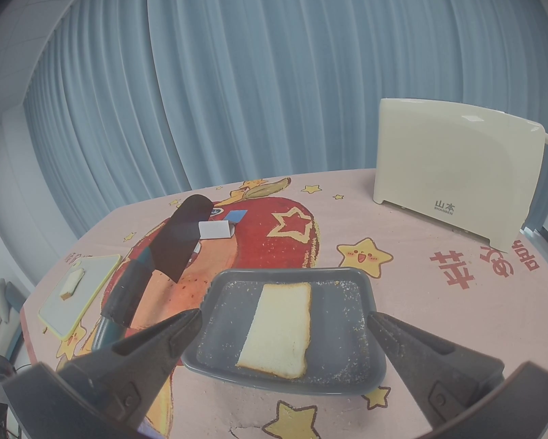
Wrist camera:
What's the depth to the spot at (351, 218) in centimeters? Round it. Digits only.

24

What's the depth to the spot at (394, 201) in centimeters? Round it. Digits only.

23

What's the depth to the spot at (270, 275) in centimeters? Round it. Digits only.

17

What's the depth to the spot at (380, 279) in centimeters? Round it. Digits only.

15

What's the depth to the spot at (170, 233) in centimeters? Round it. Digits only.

20

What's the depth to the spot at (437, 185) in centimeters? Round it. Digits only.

17

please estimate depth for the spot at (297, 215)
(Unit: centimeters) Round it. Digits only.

28

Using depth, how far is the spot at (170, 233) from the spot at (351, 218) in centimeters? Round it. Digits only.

25

